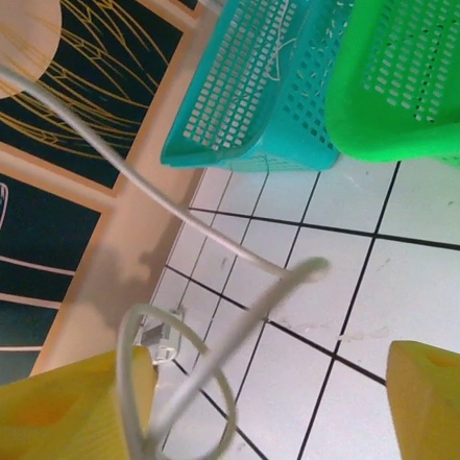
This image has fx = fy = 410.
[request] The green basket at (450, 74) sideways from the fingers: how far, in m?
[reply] 0.142 m right
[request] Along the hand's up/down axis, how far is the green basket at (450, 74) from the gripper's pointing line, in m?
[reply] 0.029 m up
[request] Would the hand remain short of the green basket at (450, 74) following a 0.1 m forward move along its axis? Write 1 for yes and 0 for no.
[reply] 1
